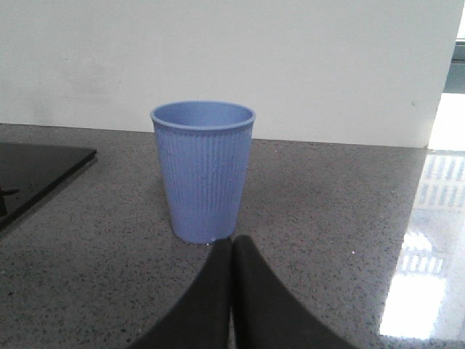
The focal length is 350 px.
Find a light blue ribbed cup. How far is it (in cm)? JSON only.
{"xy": [202, 136], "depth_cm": 24.1}
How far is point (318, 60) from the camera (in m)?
0.516
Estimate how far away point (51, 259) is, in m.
0.275
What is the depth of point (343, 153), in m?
0.503
